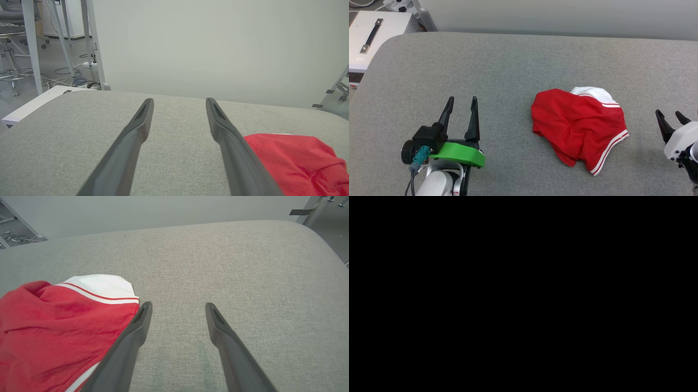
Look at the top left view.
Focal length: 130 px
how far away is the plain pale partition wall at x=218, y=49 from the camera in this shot 582 millimeters
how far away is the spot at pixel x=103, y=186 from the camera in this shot 49 millimeters
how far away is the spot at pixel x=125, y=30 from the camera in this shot 573 millimeters
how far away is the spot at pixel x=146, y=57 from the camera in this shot 630 millimeters
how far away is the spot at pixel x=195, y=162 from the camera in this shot 246 millimeters
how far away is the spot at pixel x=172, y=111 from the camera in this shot 378 millimeters
